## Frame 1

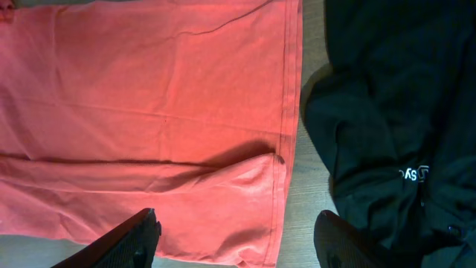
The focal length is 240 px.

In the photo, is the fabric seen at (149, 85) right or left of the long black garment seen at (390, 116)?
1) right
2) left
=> 2)
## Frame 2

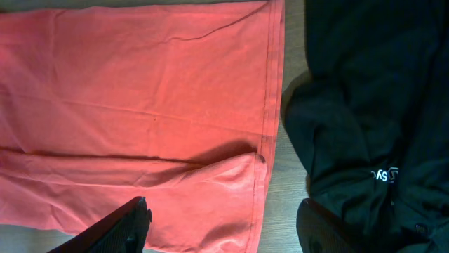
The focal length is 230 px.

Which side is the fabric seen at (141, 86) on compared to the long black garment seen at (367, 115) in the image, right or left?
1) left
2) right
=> 1)
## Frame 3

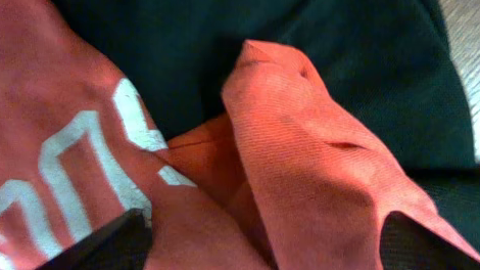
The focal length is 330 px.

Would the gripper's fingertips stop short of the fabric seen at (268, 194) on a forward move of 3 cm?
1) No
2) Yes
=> 1)
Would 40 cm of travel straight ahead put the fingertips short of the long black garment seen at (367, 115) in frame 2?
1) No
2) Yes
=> 1)
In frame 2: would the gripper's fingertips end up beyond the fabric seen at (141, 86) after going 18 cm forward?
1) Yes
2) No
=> 2)
